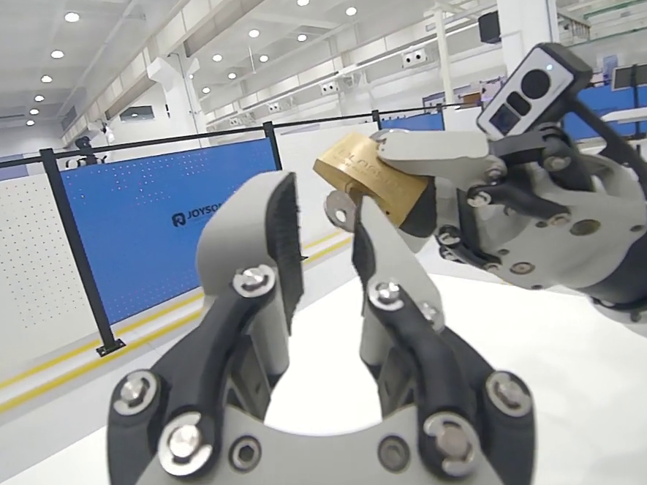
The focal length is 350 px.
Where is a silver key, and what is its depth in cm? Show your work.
Position in the image: (339, 206)
Edges: (337, 227), (341, 191)
Size in pixels = sqrt((341 - 337)**2 + (227 - 191)**2) = 36 px
Real size ~ 1.7 cm
Depth = focal length * real size / size in pixels = 350 * 1.7 / 36 = 16.5 cm
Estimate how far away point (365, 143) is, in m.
0.163
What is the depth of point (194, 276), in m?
2.316
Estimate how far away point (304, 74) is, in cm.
683.9
